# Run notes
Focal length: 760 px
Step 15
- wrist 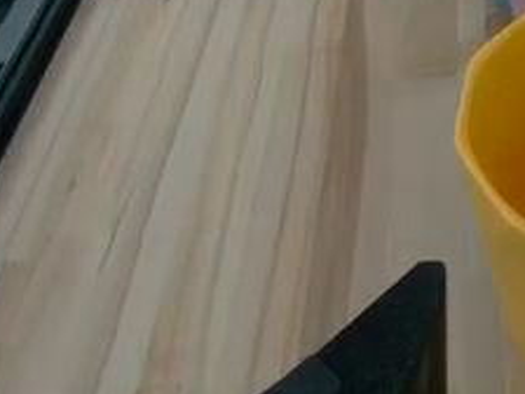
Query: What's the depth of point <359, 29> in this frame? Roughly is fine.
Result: about 62 cm
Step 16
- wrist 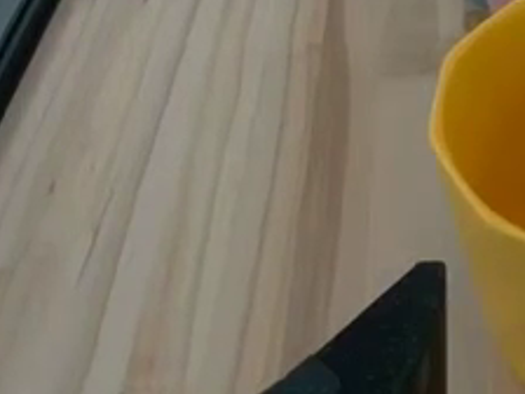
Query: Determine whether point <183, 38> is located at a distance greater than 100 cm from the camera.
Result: no
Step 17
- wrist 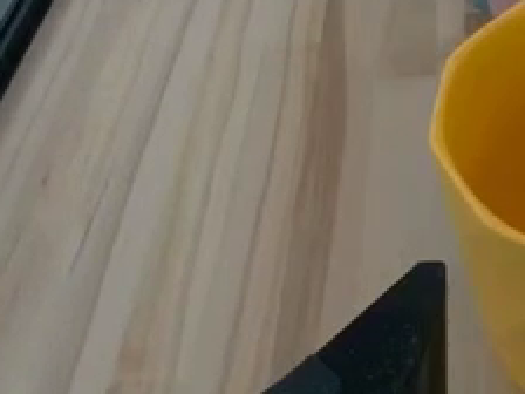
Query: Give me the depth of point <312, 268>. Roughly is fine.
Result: about 48 cm
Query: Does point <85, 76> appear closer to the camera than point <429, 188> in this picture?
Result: no
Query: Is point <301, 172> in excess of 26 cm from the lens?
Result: yes
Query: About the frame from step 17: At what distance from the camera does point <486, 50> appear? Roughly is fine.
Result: about 18 cm
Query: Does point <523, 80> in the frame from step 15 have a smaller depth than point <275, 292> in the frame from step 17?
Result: yes
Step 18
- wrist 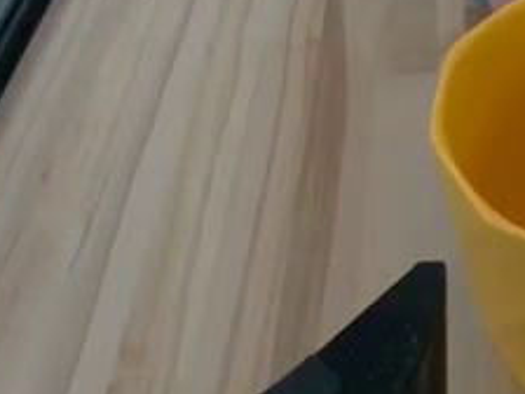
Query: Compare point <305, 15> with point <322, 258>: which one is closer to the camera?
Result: point <322, 258>
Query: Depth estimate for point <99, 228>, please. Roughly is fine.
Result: about 54 cm
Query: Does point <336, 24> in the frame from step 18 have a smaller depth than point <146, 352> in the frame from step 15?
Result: no
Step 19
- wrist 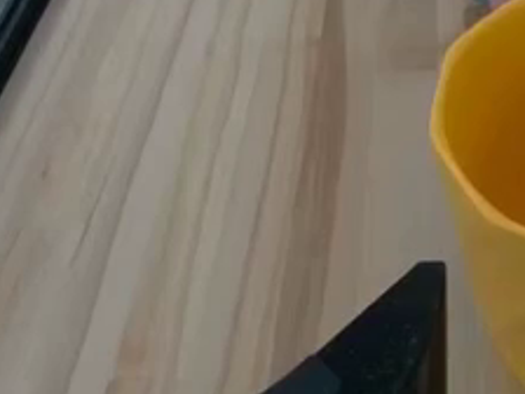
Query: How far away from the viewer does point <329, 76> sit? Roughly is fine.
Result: about 58 cm
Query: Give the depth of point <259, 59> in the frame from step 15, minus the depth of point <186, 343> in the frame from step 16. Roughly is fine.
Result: 16 cm
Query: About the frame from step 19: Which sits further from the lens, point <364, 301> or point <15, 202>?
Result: point <15, 202>
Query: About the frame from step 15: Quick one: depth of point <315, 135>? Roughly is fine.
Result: about 56 cm
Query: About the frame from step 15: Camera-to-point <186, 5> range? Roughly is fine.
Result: about 71 cm
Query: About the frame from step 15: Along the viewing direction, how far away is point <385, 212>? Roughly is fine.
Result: about 49 cm
